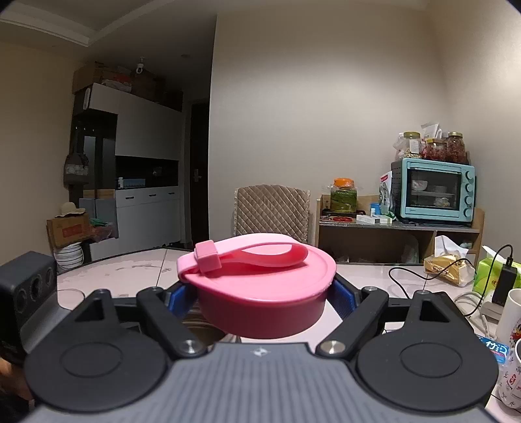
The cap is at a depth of 12.1 centimetres.
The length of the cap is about 8.2 centimetres.
